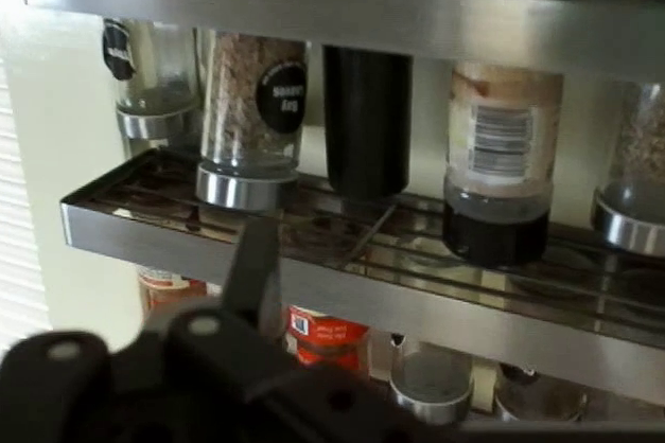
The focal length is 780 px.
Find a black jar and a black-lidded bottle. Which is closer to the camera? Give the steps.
Black jar: at (366, 121), depth ≈ 33.4 cm
Black-lidded bottle: at (499, 141), depth ≈ 29.3 cm
Compare the depths: 29.3 < 33.4
Closer: black-lidded bottle
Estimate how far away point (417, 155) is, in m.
0.396
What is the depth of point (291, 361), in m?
0.104
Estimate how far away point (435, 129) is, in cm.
38.3
